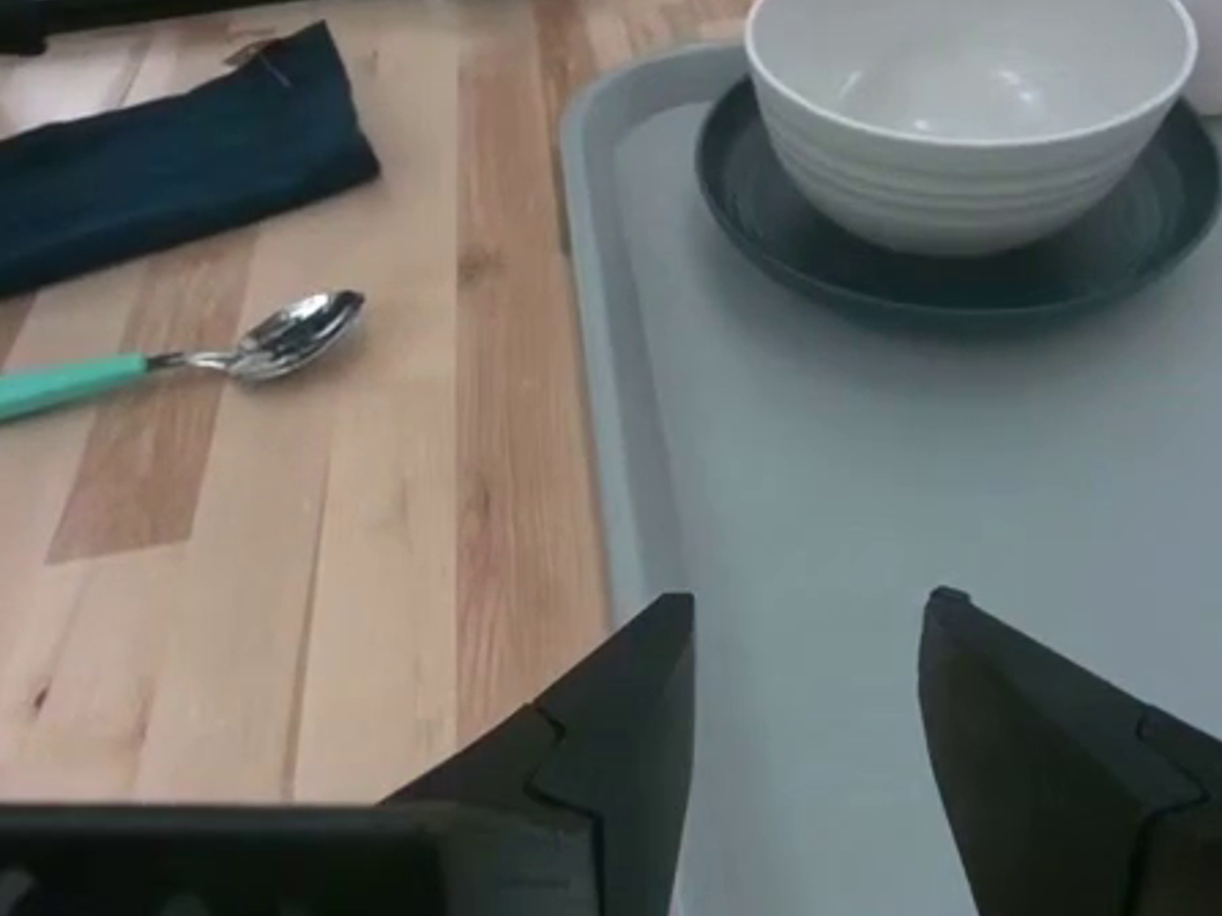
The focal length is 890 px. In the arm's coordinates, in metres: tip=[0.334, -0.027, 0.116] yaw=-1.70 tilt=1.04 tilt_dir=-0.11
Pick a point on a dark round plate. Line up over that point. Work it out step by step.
Dark round plate: at (785, 228)
Where the gripper would land: (785, 896)
Gap right in the image ≈ 0.011 m
Gap up in the image ≈ 0.243 m
Image right, in the arm's axes = (cos(yaw), sin(yaw)) = (cos(-1.70), sin(-1.70)) = (-0.129, -0.992)
Image up, in the arm's axes = (-sin(yaw), cos(yaw)) = (0.992, -0.129)
Move = gap right * image right + gap up * image up = 0.011 * (-0.129, -0.992) + 0.243 * (0.992, -0.129) = (0.240, -0.042) m
Target = tip + move = (0.334, -0.027) + (0.240, -0.042) = (0.574, -0.069) m
Length of the move = sqrt(0.240^2 + (-0.042)^2) = 0.244 m
Lined up to begin with (within 0.02 m)? 0.244 >= 0.02, so no
